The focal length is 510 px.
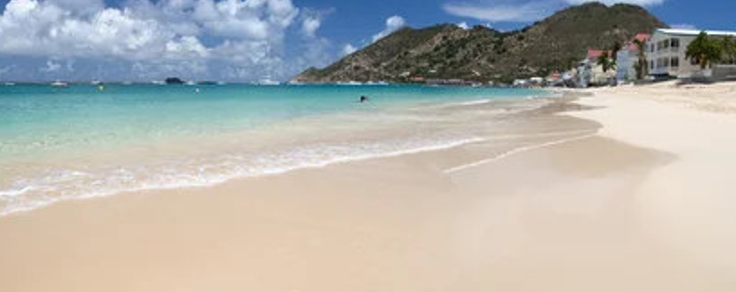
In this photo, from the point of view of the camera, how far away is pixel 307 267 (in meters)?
4.07

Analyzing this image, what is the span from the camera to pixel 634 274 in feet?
11.9

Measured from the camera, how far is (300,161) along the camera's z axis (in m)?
9.64

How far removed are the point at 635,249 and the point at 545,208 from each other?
151 centimetres

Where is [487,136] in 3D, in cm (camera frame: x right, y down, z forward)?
(330, -27, 1372)

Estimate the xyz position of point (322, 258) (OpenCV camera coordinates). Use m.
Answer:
(-0.36, 0.92, 4.27)

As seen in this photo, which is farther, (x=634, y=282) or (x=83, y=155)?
(x=83, y=155)

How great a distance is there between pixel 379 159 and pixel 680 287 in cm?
663

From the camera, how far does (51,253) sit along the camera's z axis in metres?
4.60

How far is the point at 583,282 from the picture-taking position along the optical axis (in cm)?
356

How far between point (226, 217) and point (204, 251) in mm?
1139

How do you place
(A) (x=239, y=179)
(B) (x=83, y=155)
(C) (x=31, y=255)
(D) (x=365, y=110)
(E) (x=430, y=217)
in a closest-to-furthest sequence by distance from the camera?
(C) (x=31, y=255), (E) (x=430, y=217), (A) (x=239, y=179), (B) (x=83, y=155), (D) (x=365, y=110)

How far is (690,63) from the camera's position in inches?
2203

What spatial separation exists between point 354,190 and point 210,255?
2785 mm

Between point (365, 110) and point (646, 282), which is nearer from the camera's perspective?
point (646, 282)

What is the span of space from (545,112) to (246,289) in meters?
22.3

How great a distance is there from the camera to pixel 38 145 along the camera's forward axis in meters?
12.6

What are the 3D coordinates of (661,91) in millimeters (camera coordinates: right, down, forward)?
(25194, -4699, 41485)

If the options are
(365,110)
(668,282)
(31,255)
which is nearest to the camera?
(668,282)

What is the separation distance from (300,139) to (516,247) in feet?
31.9

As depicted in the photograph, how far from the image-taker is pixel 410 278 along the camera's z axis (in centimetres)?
381

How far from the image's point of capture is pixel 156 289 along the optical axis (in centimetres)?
375

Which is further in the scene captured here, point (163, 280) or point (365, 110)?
point (365, 110)
